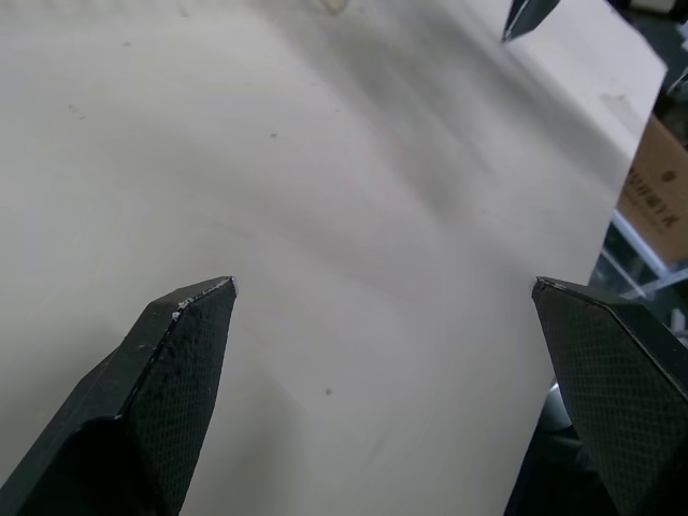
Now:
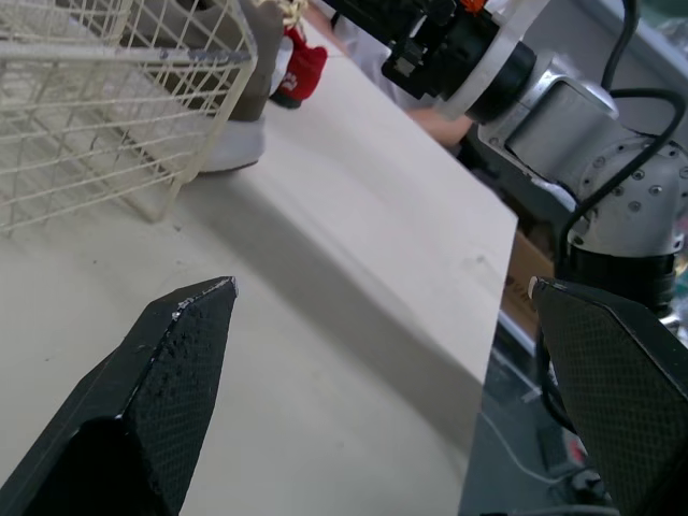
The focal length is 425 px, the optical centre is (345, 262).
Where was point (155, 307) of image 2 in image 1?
on the gripper
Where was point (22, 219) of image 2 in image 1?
out of view
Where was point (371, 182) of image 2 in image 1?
out of view
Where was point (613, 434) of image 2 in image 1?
on the gripper
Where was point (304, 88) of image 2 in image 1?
out of view
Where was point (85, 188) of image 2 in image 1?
out of view
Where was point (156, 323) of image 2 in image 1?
on the gripper
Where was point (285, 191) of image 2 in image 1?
out of view
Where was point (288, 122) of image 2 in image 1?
out of view
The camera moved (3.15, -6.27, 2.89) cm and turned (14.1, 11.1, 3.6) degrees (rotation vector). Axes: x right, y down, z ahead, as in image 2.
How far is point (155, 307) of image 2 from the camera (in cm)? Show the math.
Match in image 1: it moves with the camera, so can't triangulate
Depth by eye ~ 7.5 cm
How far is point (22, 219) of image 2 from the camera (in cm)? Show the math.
Match in image 1: out of view, so can't triangulate
Depth by eye ~ 16.8 cm
